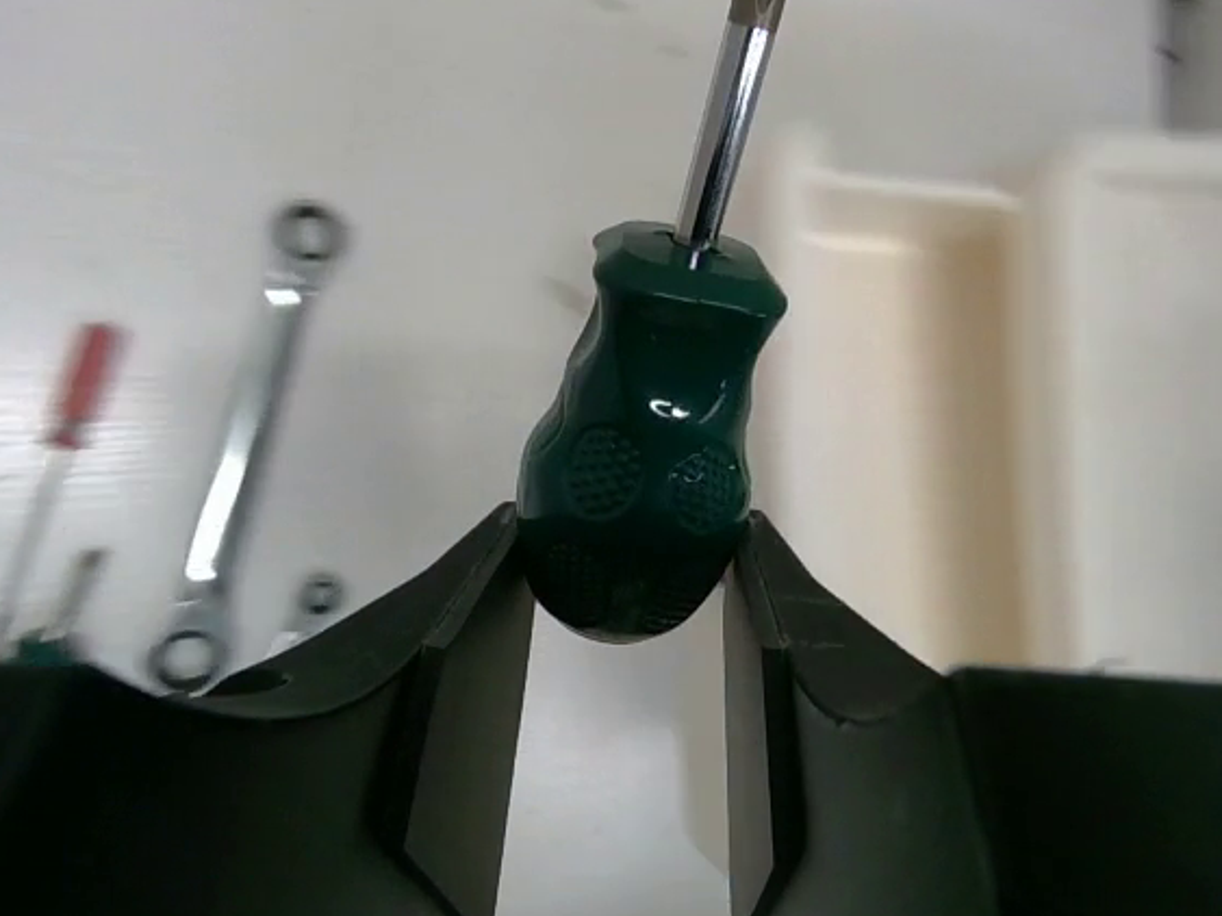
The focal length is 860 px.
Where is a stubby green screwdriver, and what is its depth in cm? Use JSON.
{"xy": [632, 478], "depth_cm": 12.1}
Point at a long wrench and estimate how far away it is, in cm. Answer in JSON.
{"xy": [187, 660], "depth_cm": 37.2}
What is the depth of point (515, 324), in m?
0.445
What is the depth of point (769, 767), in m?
0.072
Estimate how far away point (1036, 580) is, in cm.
30.3
